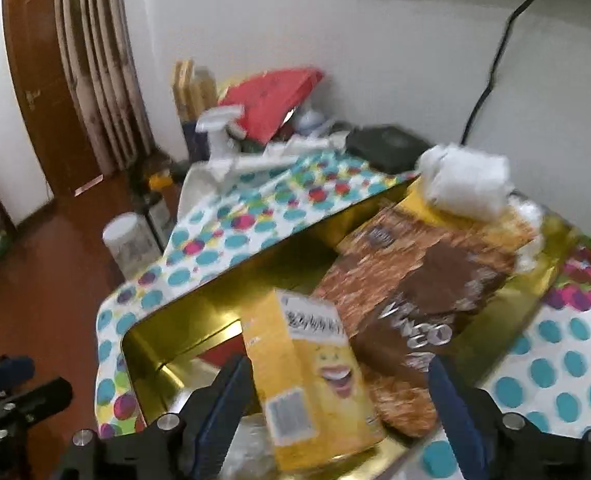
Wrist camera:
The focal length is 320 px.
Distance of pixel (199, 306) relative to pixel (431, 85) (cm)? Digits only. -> 40.8
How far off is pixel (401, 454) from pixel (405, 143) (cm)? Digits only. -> 38.1
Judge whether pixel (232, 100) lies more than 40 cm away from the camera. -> Yes.
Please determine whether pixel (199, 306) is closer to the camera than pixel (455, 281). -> No.
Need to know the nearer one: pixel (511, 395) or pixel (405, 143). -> pixel (511, 395)
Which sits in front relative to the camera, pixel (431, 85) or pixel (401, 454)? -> pixel (401, 454)
